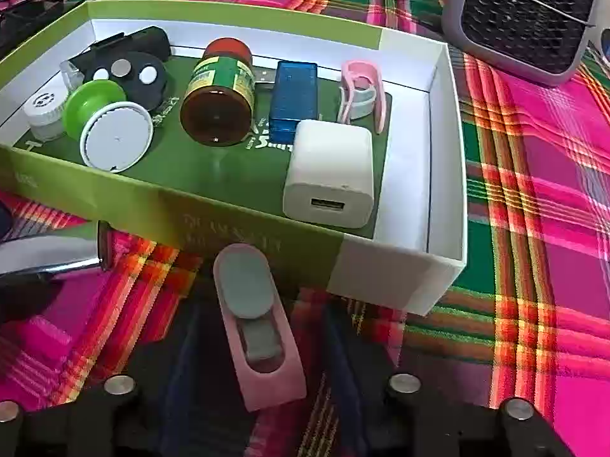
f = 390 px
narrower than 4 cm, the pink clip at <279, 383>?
yes
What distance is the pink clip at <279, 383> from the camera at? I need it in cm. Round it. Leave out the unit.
10
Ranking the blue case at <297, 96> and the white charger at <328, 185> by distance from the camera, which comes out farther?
blue case
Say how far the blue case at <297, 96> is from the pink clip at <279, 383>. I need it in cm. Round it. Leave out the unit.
13
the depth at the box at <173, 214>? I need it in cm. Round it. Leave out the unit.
12
